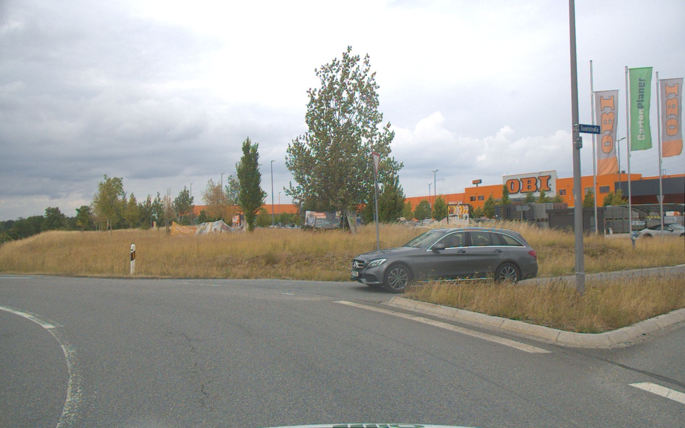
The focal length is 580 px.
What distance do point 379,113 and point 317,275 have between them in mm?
18399

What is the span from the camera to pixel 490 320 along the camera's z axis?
863 cm

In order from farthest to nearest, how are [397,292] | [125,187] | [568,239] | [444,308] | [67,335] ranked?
1. [125,187]
2. [568,239]
3. [397,292]
4. [444,308]
5. [67,335]

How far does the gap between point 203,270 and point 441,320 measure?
10.3m

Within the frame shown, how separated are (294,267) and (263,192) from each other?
24.0 m

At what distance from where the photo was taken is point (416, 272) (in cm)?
1322

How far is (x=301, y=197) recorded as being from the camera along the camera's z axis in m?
34.7

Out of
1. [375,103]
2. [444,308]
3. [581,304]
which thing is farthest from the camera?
[375,103]

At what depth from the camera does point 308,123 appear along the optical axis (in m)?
34.2

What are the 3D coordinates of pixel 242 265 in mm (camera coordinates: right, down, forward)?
(-3805, 1910, 20812)

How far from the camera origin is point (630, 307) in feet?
29.3

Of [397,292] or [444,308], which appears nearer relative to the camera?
[444,308]

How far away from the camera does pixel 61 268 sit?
71.0 ft

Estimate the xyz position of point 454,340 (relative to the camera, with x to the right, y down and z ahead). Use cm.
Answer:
(138, 161, 748)

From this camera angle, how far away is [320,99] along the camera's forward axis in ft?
109

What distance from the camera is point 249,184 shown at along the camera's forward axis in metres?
40.3

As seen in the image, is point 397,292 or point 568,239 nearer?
point 397,292

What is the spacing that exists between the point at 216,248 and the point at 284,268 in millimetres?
3554

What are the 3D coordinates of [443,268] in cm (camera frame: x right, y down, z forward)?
(221, 129, 1338)

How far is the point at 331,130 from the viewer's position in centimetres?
3446

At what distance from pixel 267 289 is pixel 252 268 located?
149 inches

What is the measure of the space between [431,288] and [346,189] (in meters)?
22.4

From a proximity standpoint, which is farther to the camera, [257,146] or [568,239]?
[257,146]
